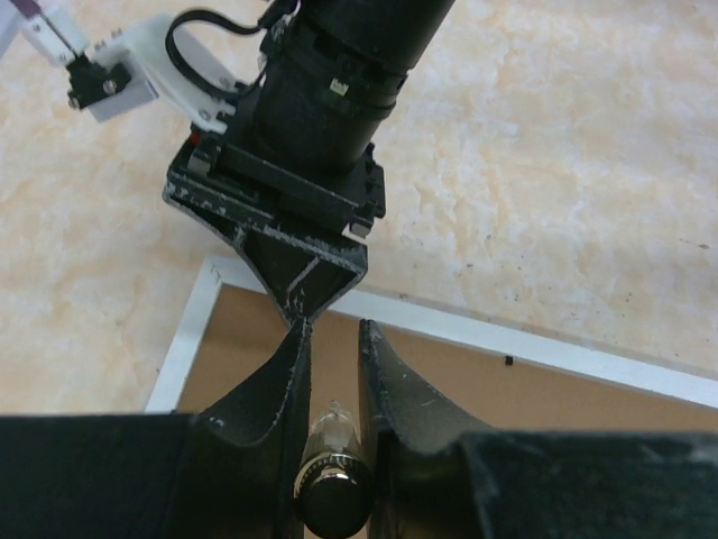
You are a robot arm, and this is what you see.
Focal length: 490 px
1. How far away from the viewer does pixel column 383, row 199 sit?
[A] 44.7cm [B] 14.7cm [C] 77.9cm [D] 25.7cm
D
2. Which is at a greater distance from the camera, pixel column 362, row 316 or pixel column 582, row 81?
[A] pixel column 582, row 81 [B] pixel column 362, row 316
A
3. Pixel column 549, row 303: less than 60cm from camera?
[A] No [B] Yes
B
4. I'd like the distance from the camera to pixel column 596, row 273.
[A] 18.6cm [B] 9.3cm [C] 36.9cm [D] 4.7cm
C
